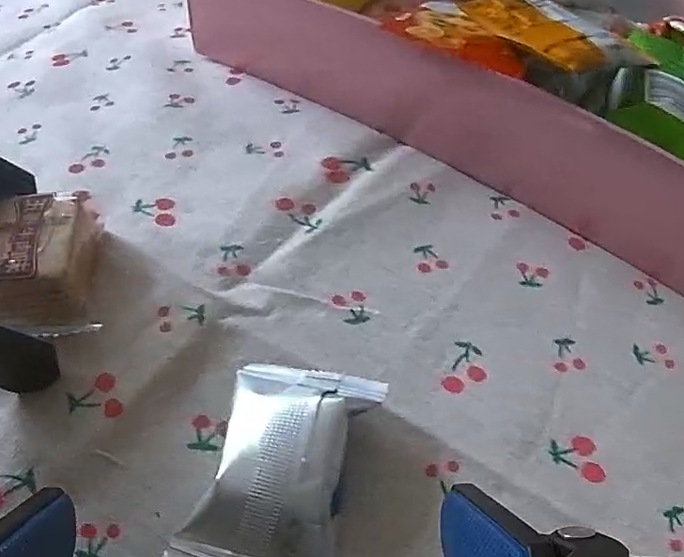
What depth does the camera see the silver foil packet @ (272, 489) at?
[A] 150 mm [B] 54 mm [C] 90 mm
A
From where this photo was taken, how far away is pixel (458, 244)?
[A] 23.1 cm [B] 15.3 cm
A
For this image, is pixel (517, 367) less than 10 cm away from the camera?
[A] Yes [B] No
B
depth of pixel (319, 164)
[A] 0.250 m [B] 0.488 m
A
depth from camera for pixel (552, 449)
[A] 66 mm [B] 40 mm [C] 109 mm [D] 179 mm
D
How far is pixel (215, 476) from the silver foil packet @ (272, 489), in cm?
2.2 cm.
